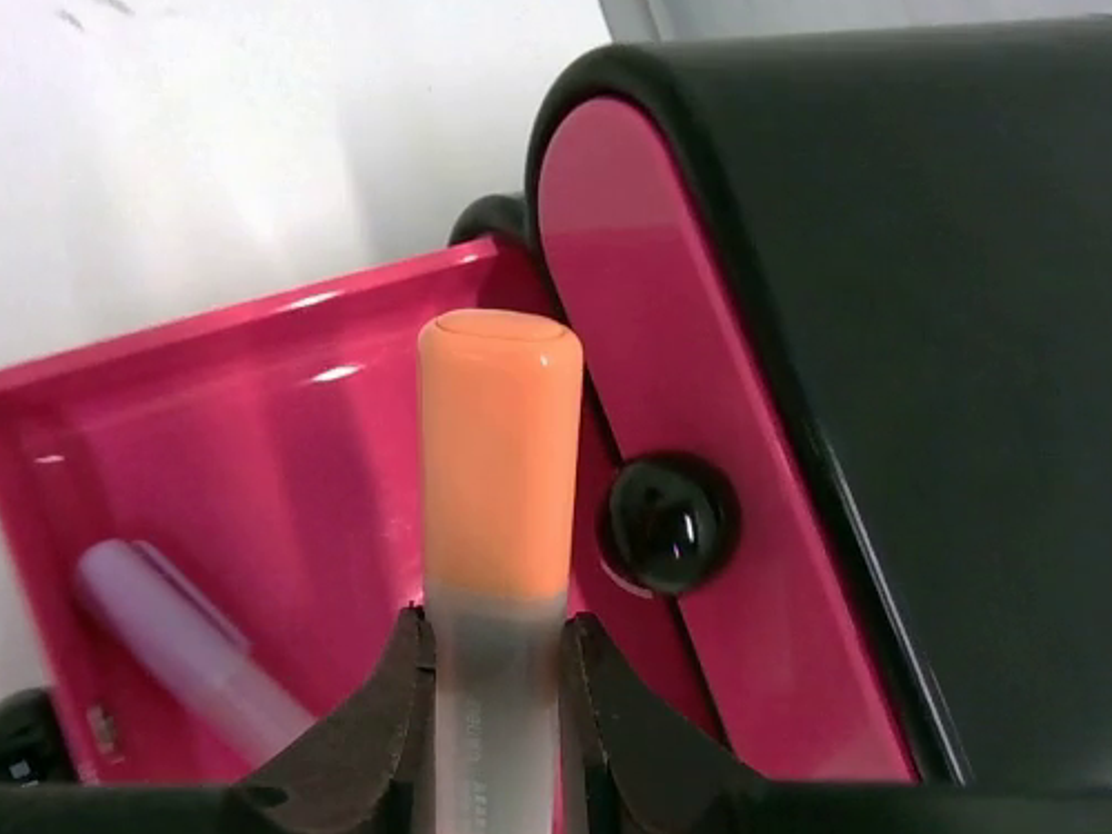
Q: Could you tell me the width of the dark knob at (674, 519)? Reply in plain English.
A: Approximately 2.6 centimetres.
